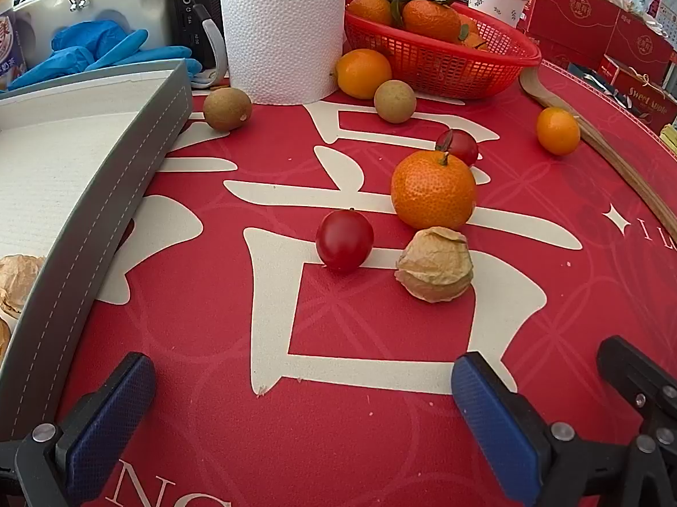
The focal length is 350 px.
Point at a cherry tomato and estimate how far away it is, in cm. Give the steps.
Pixel: (345, 239)
Edge pixels: (332, 269), (355, 211)
Span in the image = √((355 - 332)² + (269 - 211)²) = 62 px
Actual span ≈ 2.3 cm
Distance from the camera = focal length × actual span / span in the image = 350 × 2.3 / 62 = 13.0 cm
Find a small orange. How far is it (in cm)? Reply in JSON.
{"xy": [434, 189], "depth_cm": 12.7}
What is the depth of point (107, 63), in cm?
19.4
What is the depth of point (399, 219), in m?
0.152
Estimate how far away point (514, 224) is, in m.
0.152
